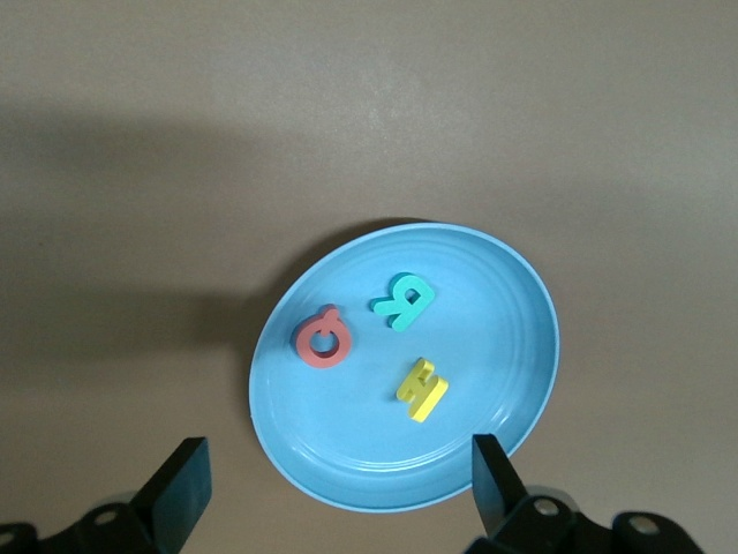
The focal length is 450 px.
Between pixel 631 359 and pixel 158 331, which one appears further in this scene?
pixel 631 359

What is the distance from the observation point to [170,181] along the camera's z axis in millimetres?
226

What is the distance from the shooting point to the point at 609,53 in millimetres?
260

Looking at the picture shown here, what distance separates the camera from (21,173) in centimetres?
20.9

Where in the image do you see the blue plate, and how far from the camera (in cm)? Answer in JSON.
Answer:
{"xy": [507, 347], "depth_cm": 29.4}

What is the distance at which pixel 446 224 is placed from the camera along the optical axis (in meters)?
0.243

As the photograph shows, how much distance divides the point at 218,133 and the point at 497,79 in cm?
15.5

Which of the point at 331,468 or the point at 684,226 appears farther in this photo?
the point at 684,226

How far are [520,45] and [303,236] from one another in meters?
0.161

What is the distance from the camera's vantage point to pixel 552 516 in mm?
100

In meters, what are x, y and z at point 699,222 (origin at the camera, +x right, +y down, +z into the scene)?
(0.232, -0.040, 0.312)

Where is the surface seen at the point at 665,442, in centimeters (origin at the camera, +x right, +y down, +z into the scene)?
(24.7, 13.8, 37.2)

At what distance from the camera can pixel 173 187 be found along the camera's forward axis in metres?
0.227

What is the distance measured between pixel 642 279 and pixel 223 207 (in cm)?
28.6

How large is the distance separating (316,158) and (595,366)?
25.1 cm

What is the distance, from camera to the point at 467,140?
0.255 metres

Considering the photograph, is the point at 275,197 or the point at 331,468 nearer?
the point at 275,197

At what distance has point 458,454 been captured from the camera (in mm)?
308
